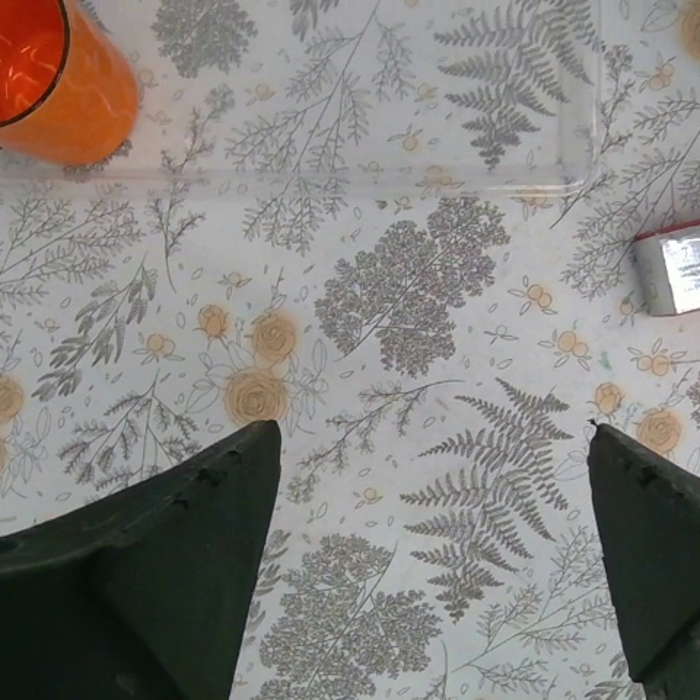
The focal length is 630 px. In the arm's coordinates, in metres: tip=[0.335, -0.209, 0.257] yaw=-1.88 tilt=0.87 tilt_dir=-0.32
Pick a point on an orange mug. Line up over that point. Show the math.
Orange mug: at (9, 69)
Going straight down, the gripper lands at: (430, 385)
Gap right in the picture ≈ -0.246 m
Gap up in the picture ≈ 0.185 m
Picture right, in the arm's axes = (cos(yaw), sin(yaw)) = (cos(-1.88), sin(-1.88)) = (-0.304, -0.953)
Picture up, in the arm's axes = (-sin(yaw), cos(yaw)) = (0.953, -0.304)
Move = gap right · picture right + gap up · picture up = -0.246 · (-0.304, -0.953) + 0.185 · (0.953, -0.304) = (0.251, 0.178) m
New position = tip + move = (0.335, -0.209) + (0.251, 0.178) = (0.586, -0.031) m
Length of the move = √(0.251² + 0.178²) = 0.308 m
Lined up before moving (within 0.02 m)? 0.308 ≥ 0.02, so no
